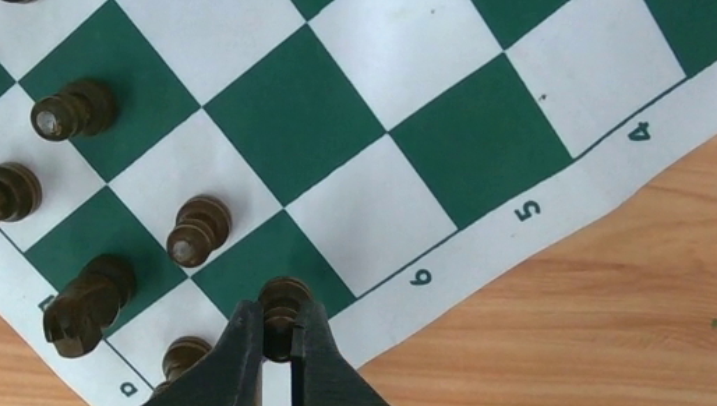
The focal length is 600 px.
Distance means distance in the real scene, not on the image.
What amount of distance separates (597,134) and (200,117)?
11.2 cm

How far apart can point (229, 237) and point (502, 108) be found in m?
0.087

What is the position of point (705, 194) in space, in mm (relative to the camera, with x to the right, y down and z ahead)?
(101, -2, 183)

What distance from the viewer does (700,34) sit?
0.170m

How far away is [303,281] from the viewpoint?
184mm

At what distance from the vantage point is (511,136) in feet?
0.573

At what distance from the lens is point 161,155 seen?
0.171 meters

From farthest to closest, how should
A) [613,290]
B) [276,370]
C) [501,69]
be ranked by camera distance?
1. [613,290]
2. [501,69]
3. [276,370]

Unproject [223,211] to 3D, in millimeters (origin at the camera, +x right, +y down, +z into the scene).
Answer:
(-39, 3, 173)

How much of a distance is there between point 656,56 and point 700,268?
6.7 centimetres

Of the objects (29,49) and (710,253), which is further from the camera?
(710,253)

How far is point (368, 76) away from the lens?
168 millimetres

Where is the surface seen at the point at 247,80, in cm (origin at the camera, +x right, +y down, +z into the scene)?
(-3.1, -3.4, 16.7)

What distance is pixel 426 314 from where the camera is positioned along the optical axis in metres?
0.189

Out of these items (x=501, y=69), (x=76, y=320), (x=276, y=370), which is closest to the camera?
(x=276, y=370)

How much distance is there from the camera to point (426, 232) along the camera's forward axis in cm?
18.2

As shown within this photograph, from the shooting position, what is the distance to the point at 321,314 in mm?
135

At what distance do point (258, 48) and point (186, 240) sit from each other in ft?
0.184

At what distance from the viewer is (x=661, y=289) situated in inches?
7.53

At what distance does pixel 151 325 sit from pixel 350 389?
4.62 inches

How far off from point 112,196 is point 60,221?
19mm

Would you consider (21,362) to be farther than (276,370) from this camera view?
Yes
